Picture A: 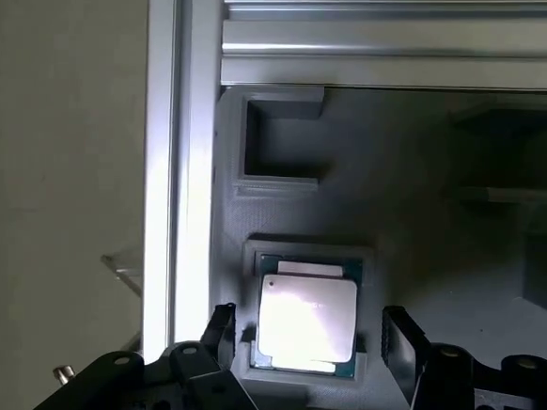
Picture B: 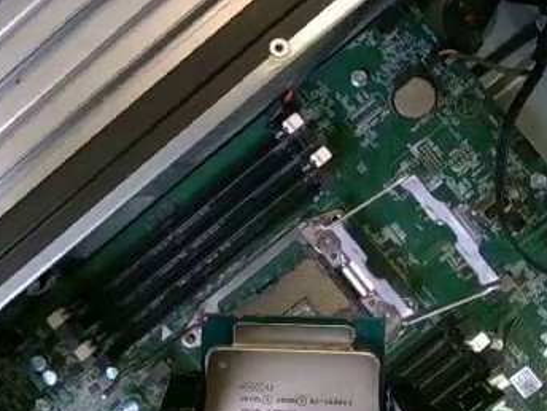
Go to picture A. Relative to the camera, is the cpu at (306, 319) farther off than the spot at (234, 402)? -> yes
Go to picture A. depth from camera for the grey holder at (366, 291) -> I'd estimate 17.3 cm.
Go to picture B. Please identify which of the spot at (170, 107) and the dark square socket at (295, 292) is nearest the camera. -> The spot at (170, 107) is nearer the lens.
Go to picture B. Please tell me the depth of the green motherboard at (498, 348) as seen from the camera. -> The green motherboard at (498, 348) sits about 30.6 cm away.
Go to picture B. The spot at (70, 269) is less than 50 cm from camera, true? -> yes
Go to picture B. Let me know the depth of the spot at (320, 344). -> The spot at (320, 344) sits about 14.4 cm away.
